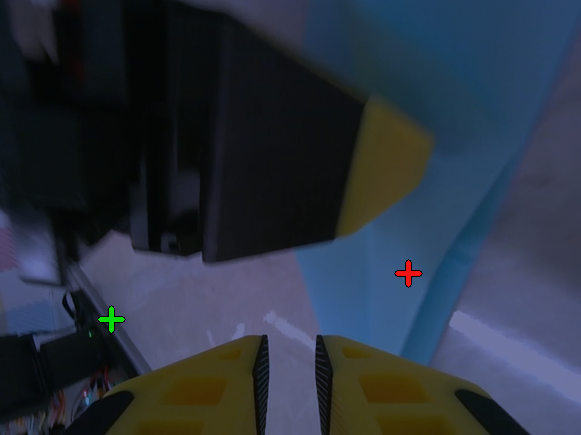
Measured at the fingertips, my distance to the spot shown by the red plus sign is 0.063 metres.
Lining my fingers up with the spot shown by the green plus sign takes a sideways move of 0.212 metres left.
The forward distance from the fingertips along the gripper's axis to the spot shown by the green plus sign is 0.258 metres.
